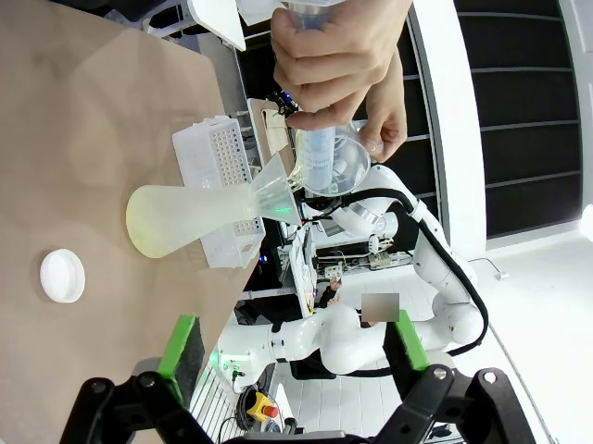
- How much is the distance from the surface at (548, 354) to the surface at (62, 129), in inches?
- 147.1 in
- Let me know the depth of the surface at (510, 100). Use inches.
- 147.0 in
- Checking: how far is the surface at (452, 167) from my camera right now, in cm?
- 417.0 cm
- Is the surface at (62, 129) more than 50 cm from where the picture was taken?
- No
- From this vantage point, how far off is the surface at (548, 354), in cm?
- 244.1 cm
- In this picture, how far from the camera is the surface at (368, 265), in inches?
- 192.5 in
